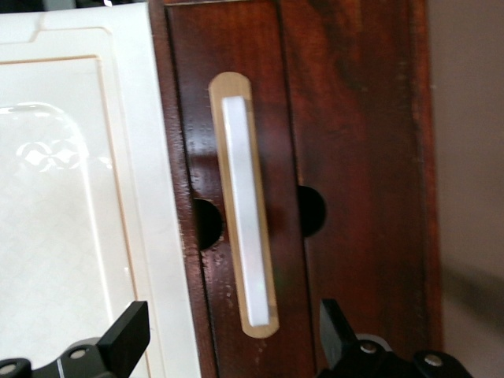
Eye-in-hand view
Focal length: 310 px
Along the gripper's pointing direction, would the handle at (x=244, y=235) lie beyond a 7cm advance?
no
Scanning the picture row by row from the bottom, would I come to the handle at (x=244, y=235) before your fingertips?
no
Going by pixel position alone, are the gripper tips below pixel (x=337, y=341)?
no
